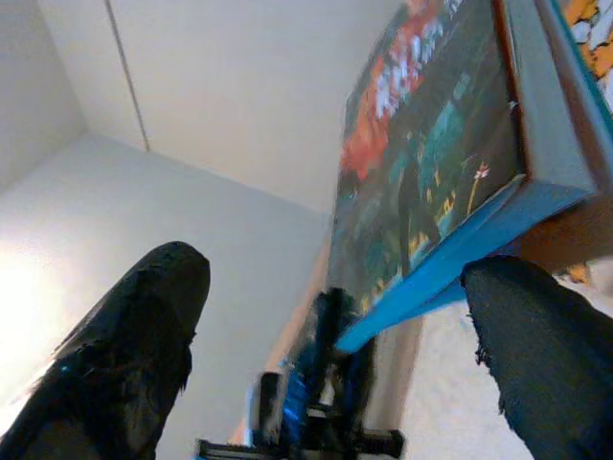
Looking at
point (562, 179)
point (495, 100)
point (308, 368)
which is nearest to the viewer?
point (562, 179)

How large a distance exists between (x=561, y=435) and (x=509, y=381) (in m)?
0.015

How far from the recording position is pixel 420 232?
122mm

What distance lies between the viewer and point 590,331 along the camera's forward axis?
2.51 inches

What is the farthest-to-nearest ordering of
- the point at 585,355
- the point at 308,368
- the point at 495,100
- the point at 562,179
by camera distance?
the point at 308,368
the point at 495,100
the point at 562,179
the point at 585,355

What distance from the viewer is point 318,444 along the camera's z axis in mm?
192

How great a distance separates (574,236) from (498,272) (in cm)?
2.6

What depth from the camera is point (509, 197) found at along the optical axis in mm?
84

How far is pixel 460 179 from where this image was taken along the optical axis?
4.13 inches

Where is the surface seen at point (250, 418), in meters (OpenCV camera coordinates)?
(-0.038, 0.128, 0.262)

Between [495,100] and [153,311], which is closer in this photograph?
[153,311]

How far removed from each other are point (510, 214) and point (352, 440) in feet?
0.542

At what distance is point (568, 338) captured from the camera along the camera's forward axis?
0.065 meters

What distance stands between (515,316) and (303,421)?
14.2 centimetres

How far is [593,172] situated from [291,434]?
6.77 inches

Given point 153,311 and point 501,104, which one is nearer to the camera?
point 153,311

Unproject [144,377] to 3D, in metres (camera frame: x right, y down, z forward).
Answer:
(-0.027, 0.024, 0.064)

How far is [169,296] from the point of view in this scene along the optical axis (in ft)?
0.250

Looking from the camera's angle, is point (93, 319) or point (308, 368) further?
point (308, 368)

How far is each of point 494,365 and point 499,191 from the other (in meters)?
0.038

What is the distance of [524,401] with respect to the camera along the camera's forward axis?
73 mm

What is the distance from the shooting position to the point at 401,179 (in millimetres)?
163

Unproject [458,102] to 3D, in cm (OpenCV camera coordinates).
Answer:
(5.0, -4.2, 12.7)
